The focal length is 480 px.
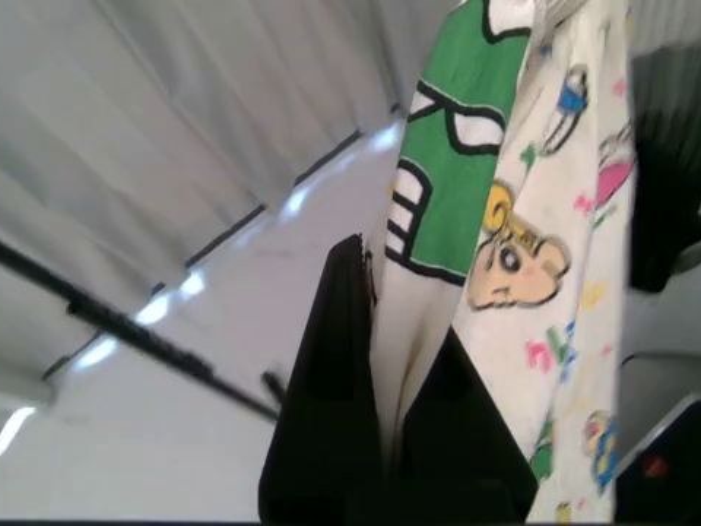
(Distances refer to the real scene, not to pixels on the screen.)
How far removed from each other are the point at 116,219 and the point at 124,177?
0.396ft

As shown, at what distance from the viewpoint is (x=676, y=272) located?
108.1cm

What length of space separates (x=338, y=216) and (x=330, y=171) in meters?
0.178

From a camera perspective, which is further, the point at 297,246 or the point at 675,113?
the point at 297,246

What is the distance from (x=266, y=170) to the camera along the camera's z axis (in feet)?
4.579

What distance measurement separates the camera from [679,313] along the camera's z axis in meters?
1.064

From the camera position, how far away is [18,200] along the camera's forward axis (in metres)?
1.073

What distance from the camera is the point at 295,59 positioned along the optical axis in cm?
128.9

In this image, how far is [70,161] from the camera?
1.103 m

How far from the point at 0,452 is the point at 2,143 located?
0.906 m

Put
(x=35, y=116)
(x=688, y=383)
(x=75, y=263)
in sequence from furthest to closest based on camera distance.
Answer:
1. (x=75, y=263)
2. (x=35, y=116)
3. (x=688, y=383)

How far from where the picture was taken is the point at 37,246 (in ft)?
3.796

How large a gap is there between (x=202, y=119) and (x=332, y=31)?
1.368ft

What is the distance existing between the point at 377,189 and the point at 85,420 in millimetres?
1064

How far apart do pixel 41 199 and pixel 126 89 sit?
13.09 inches

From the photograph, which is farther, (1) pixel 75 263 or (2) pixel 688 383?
(1) pixel 75 263

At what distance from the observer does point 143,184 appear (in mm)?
1253

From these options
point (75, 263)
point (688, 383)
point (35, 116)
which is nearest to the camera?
point (688, 383)

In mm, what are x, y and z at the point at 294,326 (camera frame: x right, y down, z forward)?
(-151, 171, 1276)

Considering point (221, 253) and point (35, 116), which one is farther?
point (221, 253)

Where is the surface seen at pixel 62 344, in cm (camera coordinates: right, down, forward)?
(-86.0, 24.2, 137.1)

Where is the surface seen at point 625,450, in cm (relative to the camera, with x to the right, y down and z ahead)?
(41.9, 28.7, 74.1)

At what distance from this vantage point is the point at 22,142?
101.3 cm
